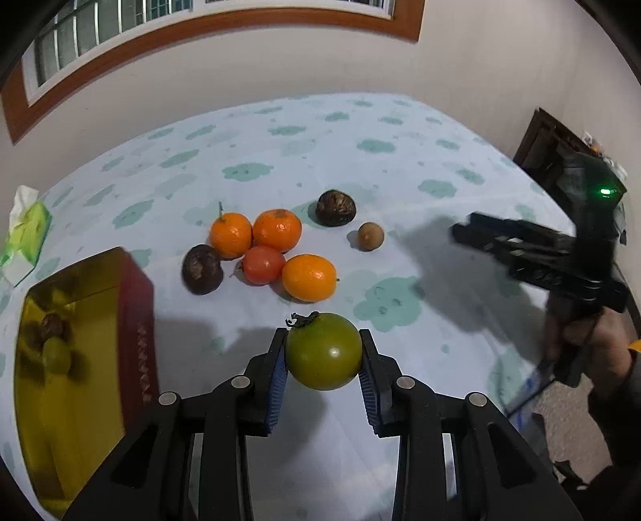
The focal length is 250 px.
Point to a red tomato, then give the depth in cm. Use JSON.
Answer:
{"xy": [263, 265], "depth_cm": 17.8}

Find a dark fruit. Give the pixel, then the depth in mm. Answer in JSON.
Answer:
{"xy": [201, 269], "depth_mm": 176}

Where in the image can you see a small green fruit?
(56, 355)

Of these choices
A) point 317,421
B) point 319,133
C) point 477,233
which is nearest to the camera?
point 317,421

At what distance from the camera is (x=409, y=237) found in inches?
9.41

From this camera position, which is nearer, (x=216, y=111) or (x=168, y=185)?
(x=168, y=185)

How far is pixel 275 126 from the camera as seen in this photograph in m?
0.381

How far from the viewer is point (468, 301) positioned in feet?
0.654

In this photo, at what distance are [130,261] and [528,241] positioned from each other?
14.14 inches

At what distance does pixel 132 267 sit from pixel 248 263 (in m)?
0.098

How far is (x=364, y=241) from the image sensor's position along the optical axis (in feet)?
0.705

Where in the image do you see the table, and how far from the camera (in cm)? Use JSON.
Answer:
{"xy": [361, 132], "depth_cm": 38.3}

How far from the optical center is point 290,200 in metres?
0.259

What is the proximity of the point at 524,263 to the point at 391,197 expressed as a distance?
178 millimetres

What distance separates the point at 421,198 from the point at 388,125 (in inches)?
9.62

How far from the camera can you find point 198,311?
0.590 ft

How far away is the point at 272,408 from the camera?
7.4cm

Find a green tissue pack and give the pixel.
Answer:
(26, 233)

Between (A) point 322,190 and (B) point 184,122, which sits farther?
(B) point 184,122

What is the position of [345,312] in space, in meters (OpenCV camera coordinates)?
(0.018, 0.031, 0.189)

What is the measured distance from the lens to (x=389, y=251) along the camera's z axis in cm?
22.7

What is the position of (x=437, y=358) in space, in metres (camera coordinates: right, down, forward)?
(0.090, 0.067, 0.169)

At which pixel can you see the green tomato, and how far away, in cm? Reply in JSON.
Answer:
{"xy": [323, 352], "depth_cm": 10.0}
